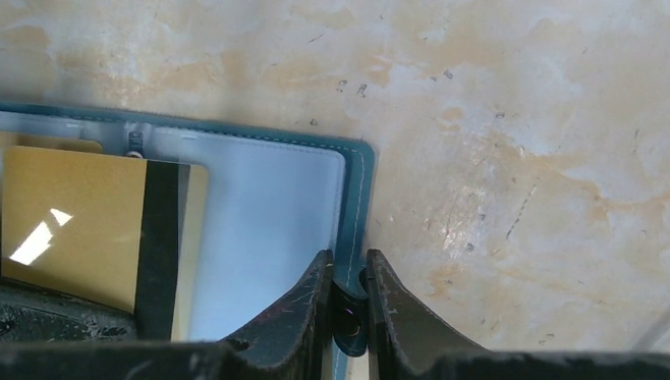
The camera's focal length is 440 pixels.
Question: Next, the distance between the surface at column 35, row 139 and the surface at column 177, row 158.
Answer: roughly 45 mm

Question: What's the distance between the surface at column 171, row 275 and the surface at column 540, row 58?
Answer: roughly 142 mm

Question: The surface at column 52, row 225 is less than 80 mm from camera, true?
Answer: no

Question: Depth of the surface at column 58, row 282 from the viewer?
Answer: roughly 144 mm

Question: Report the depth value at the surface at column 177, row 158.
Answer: roughly 148 mm

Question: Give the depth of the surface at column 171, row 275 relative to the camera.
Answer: roughly 151 mm

